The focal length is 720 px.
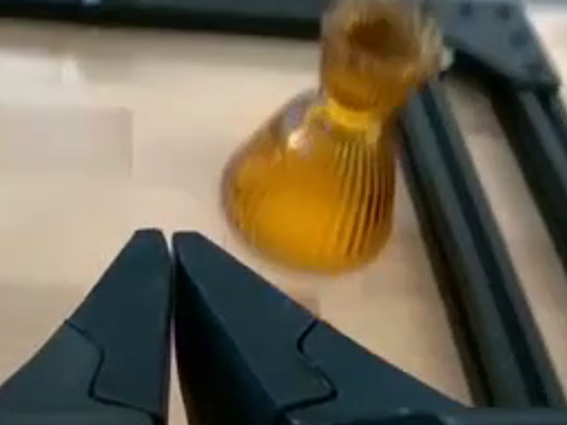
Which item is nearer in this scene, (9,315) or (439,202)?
(9,315)

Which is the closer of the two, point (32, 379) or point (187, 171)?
point (32, 379)

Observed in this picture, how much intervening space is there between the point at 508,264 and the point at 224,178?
10.9 cm

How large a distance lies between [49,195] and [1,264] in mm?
36

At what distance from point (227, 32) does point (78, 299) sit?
162 mm

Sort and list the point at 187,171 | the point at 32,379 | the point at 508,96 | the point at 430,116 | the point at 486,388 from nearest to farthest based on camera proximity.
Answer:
1. the point at 32,379
2. the point at 486,388
3. the point at 187,171
4. the point at 430,116
5. the point at 508,96

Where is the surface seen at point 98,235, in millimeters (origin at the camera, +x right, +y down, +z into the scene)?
(-71, 9, 271)

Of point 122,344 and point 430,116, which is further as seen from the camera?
point 430,116

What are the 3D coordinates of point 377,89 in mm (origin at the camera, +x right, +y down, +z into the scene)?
(29, -40, 239)

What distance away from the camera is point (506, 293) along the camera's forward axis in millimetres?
279

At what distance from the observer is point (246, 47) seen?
0.352 m

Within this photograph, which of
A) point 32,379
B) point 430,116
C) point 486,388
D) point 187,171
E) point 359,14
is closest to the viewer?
point 32,379

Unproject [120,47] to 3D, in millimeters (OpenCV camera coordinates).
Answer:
(-77, -78, 332)

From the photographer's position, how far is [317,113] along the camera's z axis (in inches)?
10.49

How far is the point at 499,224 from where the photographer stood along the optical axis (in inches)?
12.70

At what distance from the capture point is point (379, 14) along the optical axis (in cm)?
24.3

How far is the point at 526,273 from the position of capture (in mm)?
308

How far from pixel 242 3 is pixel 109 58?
0.232ft

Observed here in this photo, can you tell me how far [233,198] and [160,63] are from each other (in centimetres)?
8.4

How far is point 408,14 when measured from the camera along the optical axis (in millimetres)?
245

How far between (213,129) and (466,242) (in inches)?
4.32

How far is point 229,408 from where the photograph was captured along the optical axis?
8.0 cm

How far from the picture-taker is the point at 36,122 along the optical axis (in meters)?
0.294
